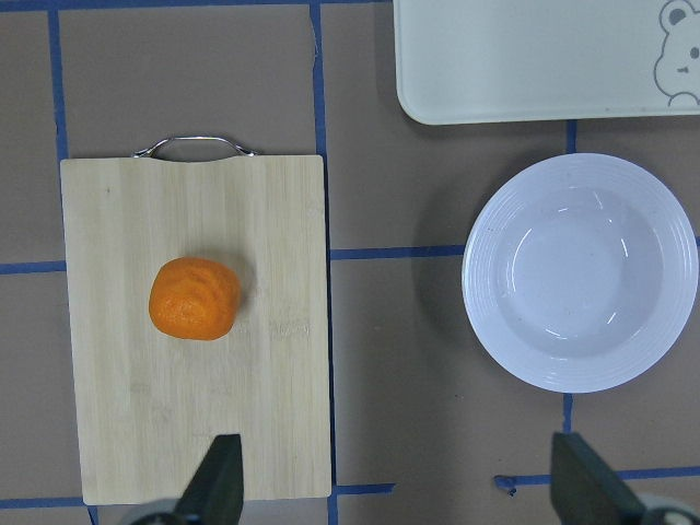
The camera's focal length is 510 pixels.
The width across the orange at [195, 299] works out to 75 mm.
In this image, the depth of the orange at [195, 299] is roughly 424 mm.
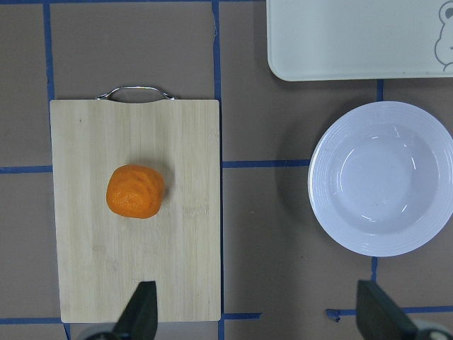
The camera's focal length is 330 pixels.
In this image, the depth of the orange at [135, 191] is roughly 426 mm.
